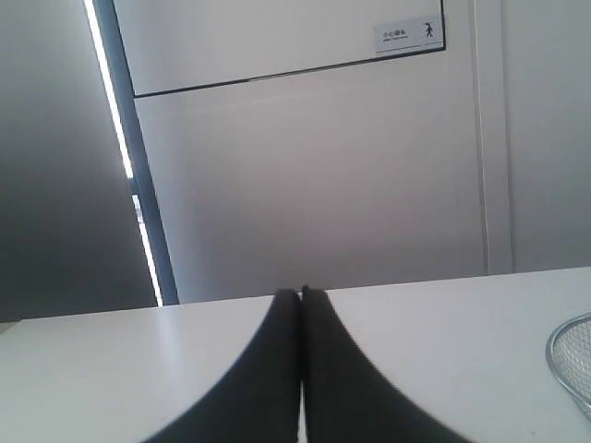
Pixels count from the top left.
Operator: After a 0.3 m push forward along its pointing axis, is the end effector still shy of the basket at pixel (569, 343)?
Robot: no
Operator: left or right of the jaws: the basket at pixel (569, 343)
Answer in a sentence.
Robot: The side of the gripper that the basket at pixel (569, 343) is on is the right.
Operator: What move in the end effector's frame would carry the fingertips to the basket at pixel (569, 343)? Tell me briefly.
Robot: Go 0.253 m right, 0.201 m down and 0.251 m forward.
